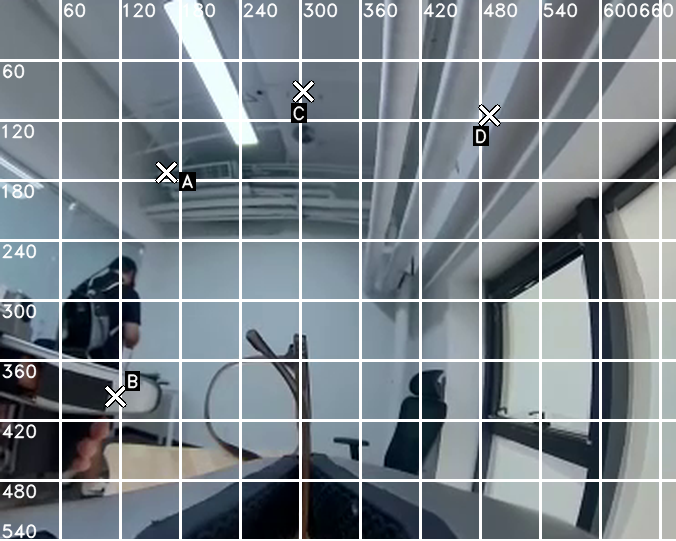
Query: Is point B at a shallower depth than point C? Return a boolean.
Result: True
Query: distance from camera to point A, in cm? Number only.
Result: 260.0
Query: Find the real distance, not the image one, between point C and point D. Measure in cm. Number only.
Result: 179.6
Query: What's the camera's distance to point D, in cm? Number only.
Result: 93.3
